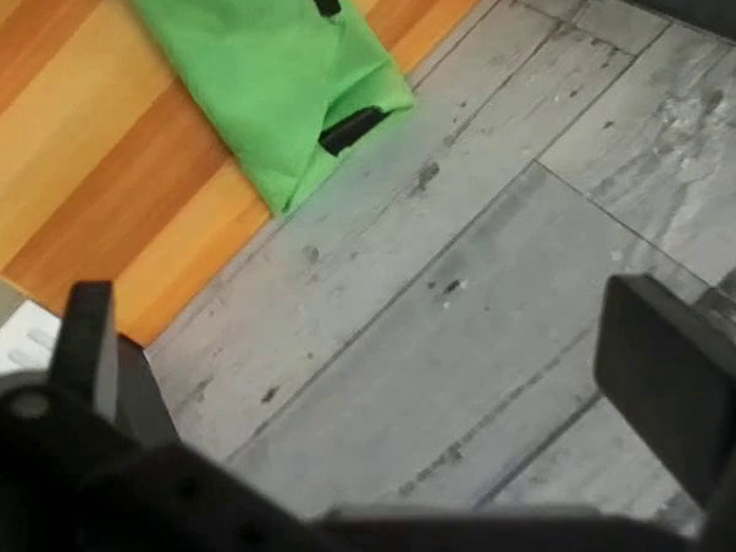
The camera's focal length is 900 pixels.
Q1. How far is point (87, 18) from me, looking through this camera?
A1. 0.481 m.

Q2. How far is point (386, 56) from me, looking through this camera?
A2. 0.569 m.

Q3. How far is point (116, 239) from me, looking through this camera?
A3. 0.570 m.

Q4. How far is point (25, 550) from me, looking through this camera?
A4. 0.112 m.

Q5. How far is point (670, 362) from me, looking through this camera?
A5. 0.148 m.

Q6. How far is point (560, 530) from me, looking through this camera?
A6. 0.100 m.

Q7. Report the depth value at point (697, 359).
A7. 0.141 m.

